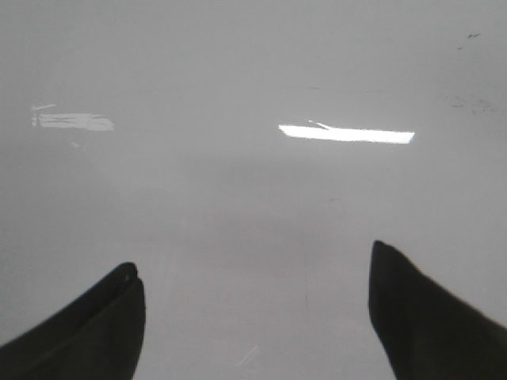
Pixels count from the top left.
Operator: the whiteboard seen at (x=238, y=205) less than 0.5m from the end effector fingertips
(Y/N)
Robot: Y.
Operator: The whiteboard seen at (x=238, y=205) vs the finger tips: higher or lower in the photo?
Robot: Higher.
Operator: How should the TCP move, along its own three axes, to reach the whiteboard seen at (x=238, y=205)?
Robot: Left: 0.017m, down: 0.077m, forward: 0.233m.
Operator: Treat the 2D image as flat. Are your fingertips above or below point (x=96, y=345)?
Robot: Above.
